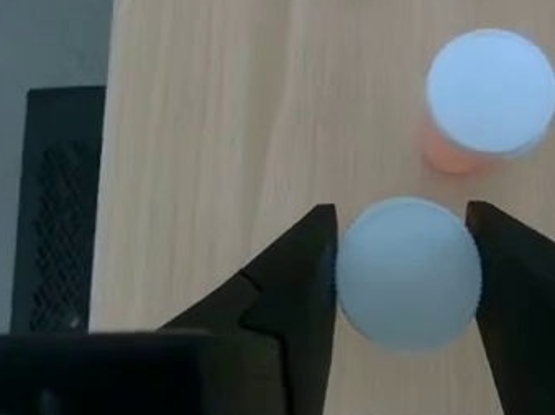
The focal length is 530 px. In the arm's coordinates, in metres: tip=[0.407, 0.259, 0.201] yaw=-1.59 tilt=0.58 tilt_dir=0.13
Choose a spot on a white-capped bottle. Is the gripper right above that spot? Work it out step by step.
White-capped bottle: at (406, 271)
Going straight down, the gripper lands at: (399, 229)
Error right in the picture ≈ 0.001 m
Error up in the picture ≈ -0.008 m
Picture right, in the arm's axes = (cos(yaw), sin(yaw)) = (cos(-1.59), sin(-1.59)) = (-0.019, -1.000)
Picture up, in the arm's axes = (-sin(yaw), cos(yaw)) = (1.000, -0.019)
Move = error right × picture right + error up × picture up = 0.001 × (-0.019, -1.000) + (-0.008) × (1.000, -0.019) = (-0.008, -0.001) m
Goal = tip + move = (0.407, 0.259) + (-0.008, -0.001) = (0.399, 0.258) m
Length of the move = √((-0.008)² + (-0.001)²) = 0.008 m
Lined up (within 0.02 m)? 0.008 < 0.02, so yes
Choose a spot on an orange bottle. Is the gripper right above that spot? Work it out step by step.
Orange bottle: at (486, 97)
Going straight down, the gripper lands at: (399, 229)
Error right in the picture ≈ 0.019 m
Error up in the picture ≈ 0.025 m
Picture right, in the arm's axes = (cos(yaw), sin(yaw)) = (cos(-1.59), sin(-1.59)) = (-0.019, -1.000)
Picture up, in the arm's axes = (-sin(yaw), cos(yaw)) = (1.000, -0.019)
Move = error right × picture right + error up × picture up = 0.019 × (-0.019, -1.000) + 0.025 × (1.000, -0.019) = (0.025, -0.019) m
Goal = tip + move = (0.407, 0.259) + (0.025, -0.019) = (0.432, 0.240) m
Length of the move = √(0.025² + (-0.019)²) = 0.031 m
Lined up (within 0.02 m)? 0.031 ≥ 0.02, so no
